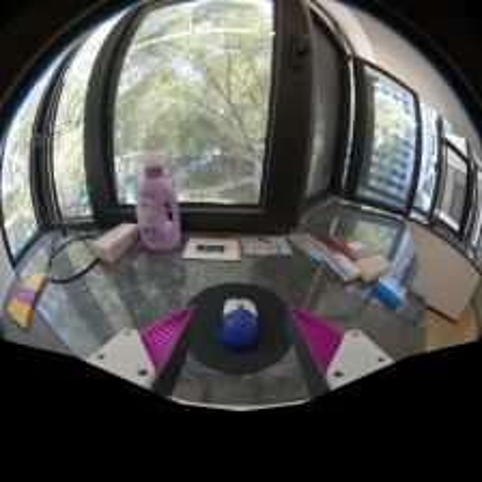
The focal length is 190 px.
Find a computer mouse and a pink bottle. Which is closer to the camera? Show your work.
Computer mouse: pixel (239, 317), depth ≈ 29.1 cm
Pink bottle: pixel (158, 231), depth ≈ 47.7 cm
Comparison: 29.1 < 47.7
Closer to the camera: computer mouse
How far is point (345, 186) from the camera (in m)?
1.083
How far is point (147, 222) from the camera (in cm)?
46.2
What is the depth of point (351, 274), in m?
0.441
